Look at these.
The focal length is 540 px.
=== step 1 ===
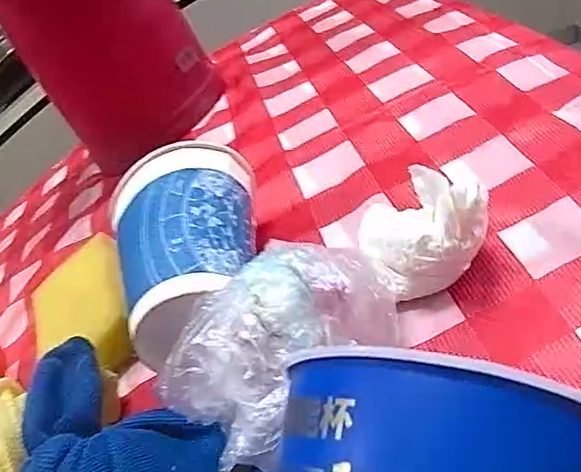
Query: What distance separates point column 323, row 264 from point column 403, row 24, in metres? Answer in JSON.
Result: {"result_m": 0.283}
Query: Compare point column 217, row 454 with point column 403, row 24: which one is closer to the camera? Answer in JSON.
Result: {"result": "point column 217, row 454"}
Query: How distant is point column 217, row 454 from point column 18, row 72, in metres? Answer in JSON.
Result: {"result_m": 1.861}
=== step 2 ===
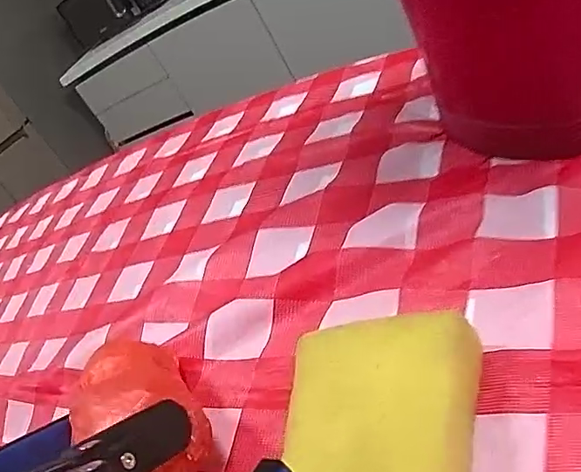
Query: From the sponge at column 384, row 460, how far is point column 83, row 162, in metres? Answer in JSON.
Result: {"result_m": 2.208}
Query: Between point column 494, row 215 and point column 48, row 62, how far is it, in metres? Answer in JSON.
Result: {"result_m": 2.238}
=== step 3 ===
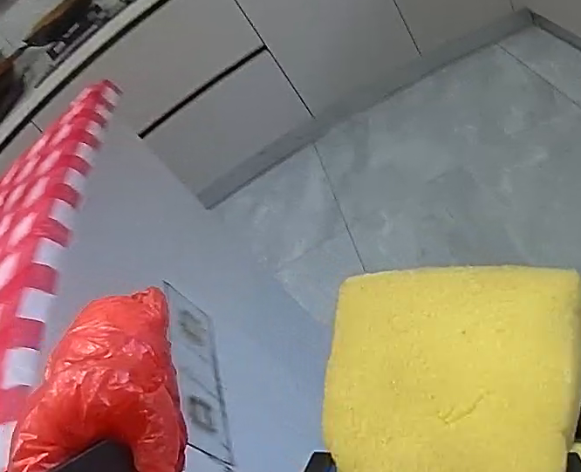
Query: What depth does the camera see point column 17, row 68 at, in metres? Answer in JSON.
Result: {"result_m": 1.977}
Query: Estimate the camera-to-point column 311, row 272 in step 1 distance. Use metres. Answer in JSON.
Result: {"result_m": 0.162}
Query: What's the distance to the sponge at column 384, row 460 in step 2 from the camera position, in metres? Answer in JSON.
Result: {"result_m": 0.145}
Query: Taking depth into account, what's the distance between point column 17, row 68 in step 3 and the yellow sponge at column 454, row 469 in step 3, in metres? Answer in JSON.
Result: {"result_m": 2.367}
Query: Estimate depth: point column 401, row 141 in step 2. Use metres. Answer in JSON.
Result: {"result_m": 0.300}
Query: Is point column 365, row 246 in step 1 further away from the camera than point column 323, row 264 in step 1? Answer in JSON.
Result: {"result": true}
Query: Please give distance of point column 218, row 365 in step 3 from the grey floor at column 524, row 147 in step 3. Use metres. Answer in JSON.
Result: {"result_m": 1.168}
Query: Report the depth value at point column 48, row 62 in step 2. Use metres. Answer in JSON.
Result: {"result_m": 2.008}
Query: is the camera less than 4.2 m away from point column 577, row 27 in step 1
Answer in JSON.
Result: {"result": true}
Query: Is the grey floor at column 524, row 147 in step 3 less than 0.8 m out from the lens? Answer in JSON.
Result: {"result": false}
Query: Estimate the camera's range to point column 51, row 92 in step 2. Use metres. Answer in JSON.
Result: {"result_m": 2.012}
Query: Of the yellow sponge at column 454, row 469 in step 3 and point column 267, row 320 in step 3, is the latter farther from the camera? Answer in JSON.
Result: {"result": true}
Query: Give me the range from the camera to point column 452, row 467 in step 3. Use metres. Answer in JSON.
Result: {"result_m": 0.097}
